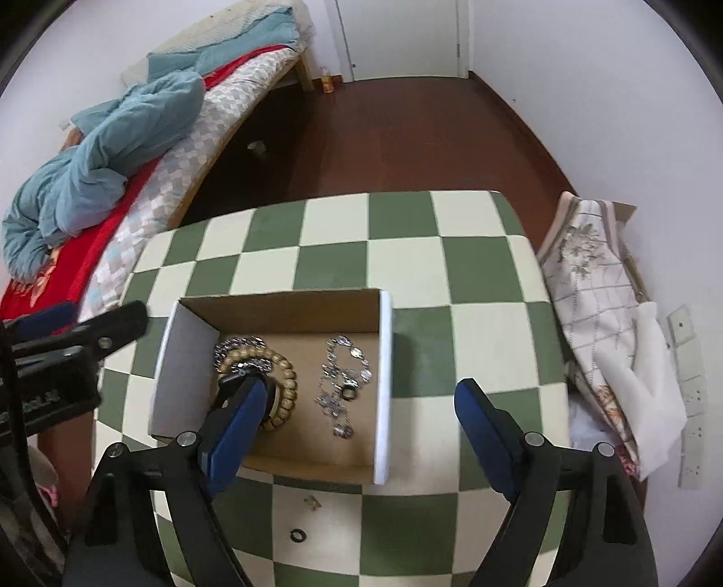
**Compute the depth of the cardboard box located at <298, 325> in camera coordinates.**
Close to 23.3 centimeters.

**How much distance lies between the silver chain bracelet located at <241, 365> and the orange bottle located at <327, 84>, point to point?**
It comes to 204.0 centimeters.

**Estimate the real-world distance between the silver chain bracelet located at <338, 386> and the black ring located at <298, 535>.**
It's about 14.1 centimeters.

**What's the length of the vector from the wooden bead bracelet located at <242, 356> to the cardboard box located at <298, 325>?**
My estimate is 6.5 centimeters.

